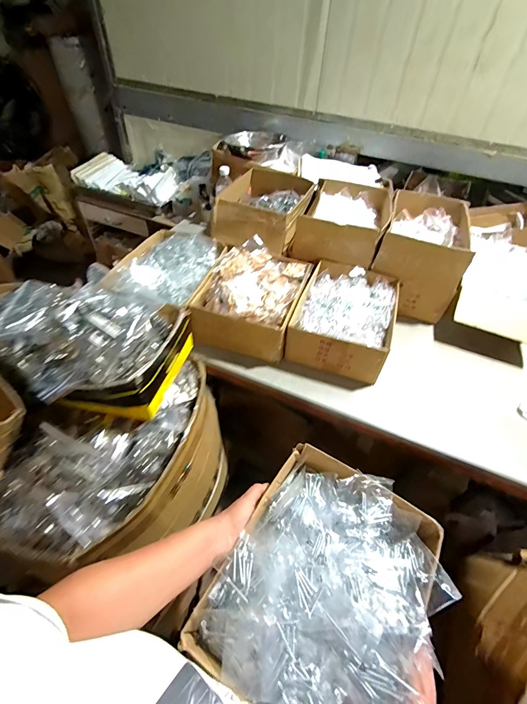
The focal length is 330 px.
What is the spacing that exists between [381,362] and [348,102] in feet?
3.365

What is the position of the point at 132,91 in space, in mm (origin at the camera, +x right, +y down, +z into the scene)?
(-559, -1114, 1410)

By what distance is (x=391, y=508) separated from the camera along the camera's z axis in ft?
1.655

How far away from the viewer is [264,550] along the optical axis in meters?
0.455

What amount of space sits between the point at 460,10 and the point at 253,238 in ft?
2.886

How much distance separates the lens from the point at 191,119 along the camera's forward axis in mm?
1439

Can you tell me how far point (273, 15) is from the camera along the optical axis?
113.5cm

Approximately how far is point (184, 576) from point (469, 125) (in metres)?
1.509

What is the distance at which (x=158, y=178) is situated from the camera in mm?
1439

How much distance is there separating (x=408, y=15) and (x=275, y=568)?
148.7 centimetres

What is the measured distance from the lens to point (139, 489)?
1.913ft

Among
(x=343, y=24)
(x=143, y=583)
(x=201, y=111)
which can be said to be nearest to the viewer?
(x=143, y=583)

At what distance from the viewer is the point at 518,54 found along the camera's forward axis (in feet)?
3.191

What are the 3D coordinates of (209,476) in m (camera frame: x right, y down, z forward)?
(-0.132, 0.304, 0.802)

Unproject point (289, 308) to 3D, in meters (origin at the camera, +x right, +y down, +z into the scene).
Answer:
(0.067, -0.112, 0.841)

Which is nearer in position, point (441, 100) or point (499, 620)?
point (499, 620)

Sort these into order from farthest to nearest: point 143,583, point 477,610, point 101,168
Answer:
point 101,168, point 477,610, point 143,583

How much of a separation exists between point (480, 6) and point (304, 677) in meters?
1.567

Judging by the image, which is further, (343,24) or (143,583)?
(343,24)

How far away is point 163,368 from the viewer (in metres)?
0.592

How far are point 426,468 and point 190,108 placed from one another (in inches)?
63.95

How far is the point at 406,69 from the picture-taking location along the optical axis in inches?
42.35

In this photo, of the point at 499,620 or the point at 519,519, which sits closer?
the point at 499,620
